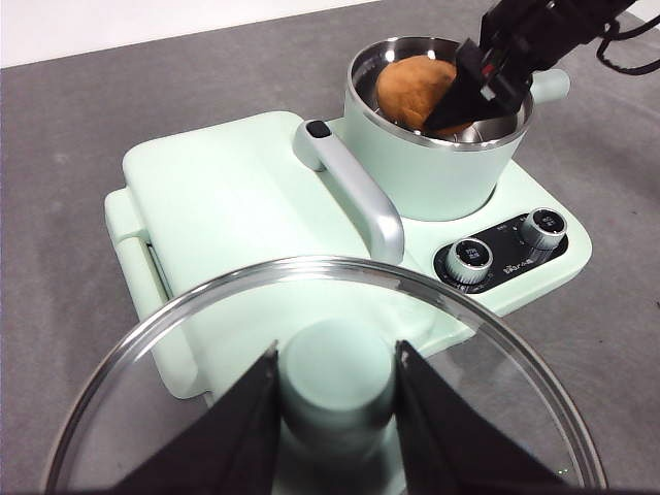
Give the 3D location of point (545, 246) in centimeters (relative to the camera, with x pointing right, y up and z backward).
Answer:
(17.6, 0.1, -39.9)

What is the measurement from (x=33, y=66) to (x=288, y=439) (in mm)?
672

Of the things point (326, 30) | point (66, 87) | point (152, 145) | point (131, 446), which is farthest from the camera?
point (326, 30)

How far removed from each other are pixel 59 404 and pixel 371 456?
0.32 m

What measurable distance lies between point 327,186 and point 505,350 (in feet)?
0.79

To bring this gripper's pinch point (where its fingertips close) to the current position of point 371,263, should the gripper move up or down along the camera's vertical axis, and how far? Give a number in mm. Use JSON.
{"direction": "up", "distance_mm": 23}

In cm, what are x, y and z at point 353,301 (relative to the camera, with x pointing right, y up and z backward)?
(0.6, -2.2, -19.4)

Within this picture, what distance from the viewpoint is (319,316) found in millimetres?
192

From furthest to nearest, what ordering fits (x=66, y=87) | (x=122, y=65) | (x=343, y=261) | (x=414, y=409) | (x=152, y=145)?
(x=122, y=65) → (x=66, y=87) → (x=152, y=145) → (x=343, y=261) → (x=414, y=409)

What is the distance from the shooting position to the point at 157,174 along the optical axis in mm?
376

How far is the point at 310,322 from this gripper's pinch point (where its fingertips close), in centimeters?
6.8

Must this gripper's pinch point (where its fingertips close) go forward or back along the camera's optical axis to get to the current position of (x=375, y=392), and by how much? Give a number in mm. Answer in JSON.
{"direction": "back", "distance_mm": 18}

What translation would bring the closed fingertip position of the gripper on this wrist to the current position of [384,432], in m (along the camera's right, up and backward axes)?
(0.010, -0.014, 0.013)

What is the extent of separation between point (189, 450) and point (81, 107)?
586 mm

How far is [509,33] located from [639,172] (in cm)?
35.0

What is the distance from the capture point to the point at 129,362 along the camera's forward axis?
0.527 feet

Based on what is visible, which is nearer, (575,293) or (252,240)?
(252,240)

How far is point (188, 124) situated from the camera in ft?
1.80

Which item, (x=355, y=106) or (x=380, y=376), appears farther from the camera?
(x=355, y=106)

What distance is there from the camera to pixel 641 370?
40.5 centimetres

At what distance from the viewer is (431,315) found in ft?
0.61

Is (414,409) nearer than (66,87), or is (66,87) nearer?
(414,409)

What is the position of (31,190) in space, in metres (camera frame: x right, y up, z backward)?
(-0.304, 0.057, -0.467)

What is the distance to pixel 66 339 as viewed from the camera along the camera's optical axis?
0.37m

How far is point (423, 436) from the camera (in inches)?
3.24

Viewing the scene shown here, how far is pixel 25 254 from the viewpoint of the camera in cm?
42.0

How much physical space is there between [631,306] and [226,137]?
0.41 meters
